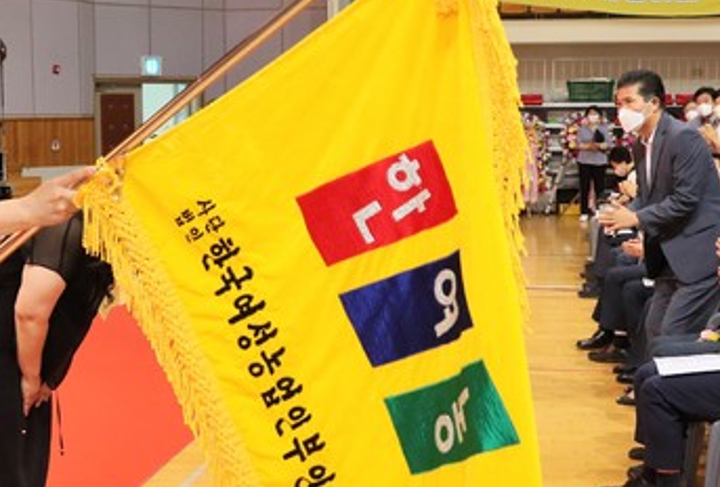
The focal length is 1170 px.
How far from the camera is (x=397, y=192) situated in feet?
7.49

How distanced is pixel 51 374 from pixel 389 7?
1602 millimetres

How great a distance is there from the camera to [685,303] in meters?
5.11

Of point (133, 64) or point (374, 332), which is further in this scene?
point (133, 64)

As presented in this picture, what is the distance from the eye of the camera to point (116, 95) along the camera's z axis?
1532cm

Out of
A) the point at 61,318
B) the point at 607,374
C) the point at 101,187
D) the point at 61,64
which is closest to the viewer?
the point at 101,187

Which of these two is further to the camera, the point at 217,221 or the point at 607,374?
the point at 607,374

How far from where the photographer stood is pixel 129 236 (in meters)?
2.29

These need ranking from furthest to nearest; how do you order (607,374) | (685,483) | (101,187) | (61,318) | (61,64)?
(61,64)
(607,374)
(685,483)
(61,318)
(101,187)

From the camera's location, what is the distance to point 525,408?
231cm

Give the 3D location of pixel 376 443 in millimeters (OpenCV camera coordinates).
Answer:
(32, 394, 2292)

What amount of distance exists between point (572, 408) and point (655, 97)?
1658 mm

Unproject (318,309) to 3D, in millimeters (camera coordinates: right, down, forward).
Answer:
(-82, 129, 2270)

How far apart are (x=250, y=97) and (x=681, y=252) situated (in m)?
3.27

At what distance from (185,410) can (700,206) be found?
332cm

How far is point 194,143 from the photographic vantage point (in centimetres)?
228

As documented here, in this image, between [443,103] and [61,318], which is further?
[61,318]

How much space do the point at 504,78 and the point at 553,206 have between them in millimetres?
13108

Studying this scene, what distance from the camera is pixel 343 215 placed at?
2.27 metres

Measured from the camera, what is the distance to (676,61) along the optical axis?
48.4ft

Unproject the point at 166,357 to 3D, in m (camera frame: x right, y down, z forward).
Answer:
(-0.38, 0.22, 2.28)

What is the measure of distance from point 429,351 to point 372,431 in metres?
0.19

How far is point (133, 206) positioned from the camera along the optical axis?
2296 millimetres
